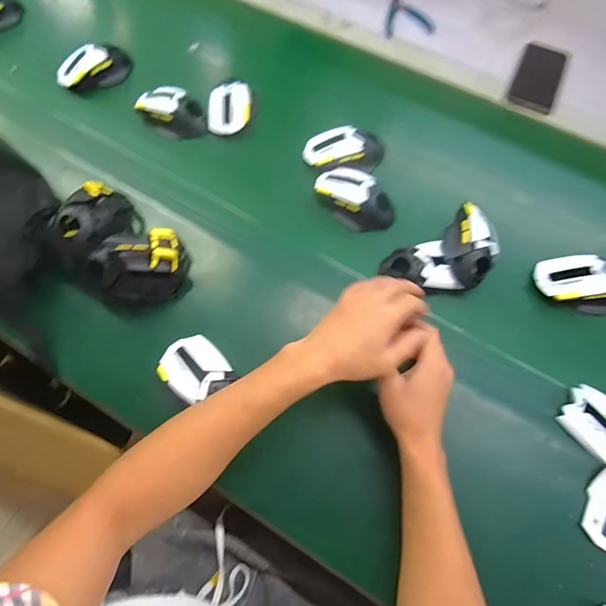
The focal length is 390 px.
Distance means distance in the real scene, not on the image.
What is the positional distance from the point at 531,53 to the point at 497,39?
7.0 cm

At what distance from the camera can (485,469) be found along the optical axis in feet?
1.45

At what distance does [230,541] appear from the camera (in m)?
0.49

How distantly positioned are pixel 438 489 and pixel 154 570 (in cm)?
36.1

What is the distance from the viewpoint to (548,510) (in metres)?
0.41

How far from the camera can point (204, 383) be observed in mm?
429

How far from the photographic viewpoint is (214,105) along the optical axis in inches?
23.42

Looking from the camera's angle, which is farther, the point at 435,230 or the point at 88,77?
the point at 88,77

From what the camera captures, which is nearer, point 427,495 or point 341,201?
point 427,495

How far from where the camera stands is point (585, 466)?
41.8 cm

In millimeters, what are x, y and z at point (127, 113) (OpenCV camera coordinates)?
(-287, -310, 635)

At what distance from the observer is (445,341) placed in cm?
48.9

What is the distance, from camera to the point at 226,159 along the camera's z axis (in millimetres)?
621

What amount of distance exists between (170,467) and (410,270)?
13.45 inches

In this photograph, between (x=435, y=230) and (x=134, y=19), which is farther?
(x=134, y=19)

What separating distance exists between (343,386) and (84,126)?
572mm

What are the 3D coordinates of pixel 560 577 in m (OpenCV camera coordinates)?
(0.254, 0.271, 0.383)

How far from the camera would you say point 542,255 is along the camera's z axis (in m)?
0.53

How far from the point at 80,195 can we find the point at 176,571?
1.590ft

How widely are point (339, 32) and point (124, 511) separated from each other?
0.77 meters

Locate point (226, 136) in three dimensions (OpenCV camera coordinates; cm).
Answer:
(-12.0, -26.0, 60.9)

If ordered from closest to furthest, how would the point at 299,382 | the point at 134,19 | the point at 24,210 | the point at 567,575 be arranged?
the point at 299,382
the point at 567,575
the point at 24,210
the point at 134,19

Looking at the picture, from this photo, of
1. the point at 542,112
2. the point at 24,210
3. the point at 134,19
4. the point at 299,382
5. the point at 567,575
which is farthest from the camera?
the point at 134,19
